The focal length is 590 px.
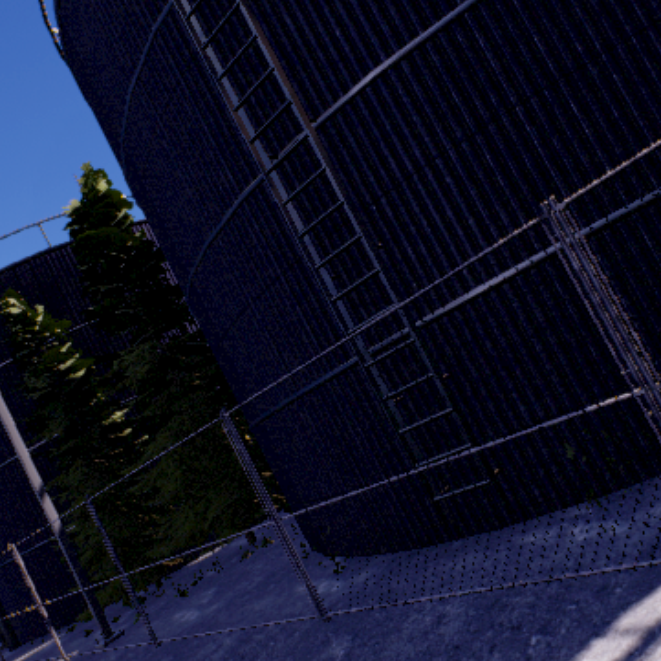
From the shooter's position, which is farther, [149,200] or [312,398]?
[149,200]

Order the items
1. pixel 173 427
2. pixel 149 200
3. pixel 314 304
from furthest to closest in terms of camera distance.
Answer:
pixel 173 427
pixel 149 200
pixel 314 304

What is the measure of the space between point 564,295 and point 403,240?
7.21 ft

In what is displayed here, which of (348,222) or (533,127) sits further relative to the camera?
(348,222)

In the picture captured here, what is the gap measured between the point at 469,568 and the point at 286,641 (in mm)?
2755

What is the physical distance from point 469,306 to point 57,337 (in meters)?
16.6

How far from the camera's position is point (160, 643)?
11307 millimetres

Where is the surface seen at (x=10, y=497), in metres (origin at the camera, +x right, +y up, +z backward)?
(-11.22, -5.94, -21.73)

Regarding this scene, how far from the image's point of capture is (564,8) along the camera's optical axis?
6712mm

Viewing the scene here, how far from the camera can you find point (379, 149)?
775 cm

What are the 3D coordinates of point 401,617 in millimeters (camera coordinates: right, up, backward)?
(841, -3289, -6564)

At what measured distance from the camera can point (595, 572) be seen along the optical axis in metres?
5.00

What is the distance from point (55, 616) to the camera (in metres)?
21.3

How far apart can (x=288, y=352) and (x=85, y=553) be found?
12498mm

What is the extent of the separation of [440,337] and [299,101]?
367 centimetres

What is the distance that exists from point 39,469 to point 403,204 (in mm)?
18724

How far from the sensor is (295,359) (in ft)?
31.5

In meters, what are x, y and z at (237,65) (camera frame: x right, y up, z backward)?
(-1.31, 3.87, -8.82)

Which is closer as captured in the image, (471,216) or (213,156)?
(471,216)

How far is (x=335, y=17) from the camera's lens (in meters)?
7.79

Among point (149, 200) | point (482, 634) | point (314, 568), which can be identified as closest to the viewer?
point (482, 634)

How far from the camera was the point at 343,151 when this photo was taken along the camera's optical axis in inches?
317

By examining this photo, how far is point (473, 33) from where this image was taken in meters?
7.06
